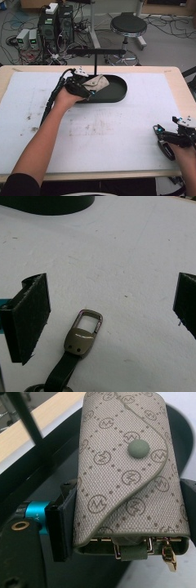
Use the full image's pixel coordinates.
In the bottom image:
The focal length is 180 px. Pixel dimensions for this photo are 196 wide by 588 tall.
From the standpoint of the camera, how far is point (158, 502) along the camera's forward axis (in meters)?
0.07

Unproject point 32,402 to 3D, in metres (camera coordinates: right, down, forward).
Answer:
(-0.504, -0.680, 1.411)

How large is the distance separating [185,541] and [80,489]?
5.3 cm

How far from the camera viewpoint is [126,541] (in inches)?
2.94

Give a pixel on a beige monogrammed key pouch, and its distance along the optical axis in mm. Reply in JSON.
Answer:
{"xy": [127, 473], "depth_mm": 74}

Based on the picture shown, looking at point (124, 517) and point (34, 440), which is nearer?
point (124, 517)

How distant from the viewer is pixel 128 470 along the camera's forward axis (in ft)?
0.25

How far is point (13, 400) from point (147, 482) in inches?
5.62

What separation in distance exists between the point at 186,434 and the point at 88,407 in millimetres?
153

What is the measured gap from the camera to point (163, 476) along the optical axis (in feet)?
0.25

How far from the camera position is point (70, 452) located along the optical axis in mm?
222

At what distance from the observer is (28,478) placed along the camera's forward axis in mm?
203

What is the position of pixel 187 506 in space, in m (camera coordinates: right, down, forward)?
(0.043, 0.008, 0.081)

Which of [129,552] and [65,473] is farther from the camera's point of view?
[65,473]

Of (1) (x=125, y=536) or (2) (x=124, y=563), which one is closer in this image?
(1) (x=125, y=536)

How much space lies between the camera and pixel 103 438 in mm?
85

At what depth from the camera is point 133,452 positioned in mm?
76
